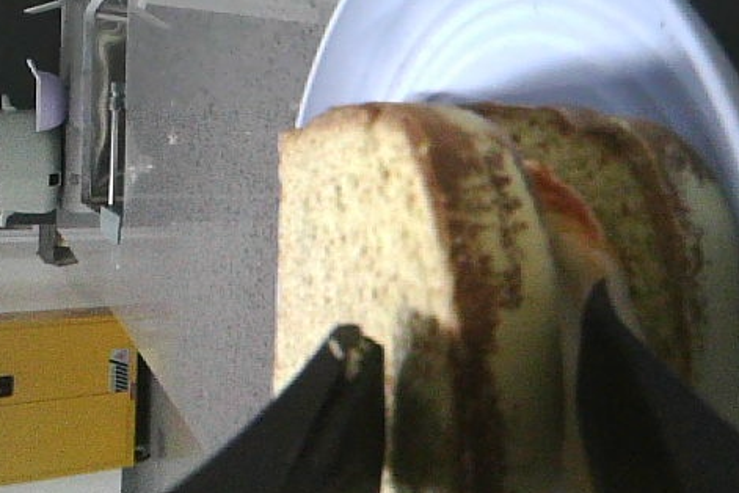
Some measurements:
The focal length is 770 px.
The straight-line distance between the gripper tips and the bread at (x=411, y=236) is 2.6 cm.
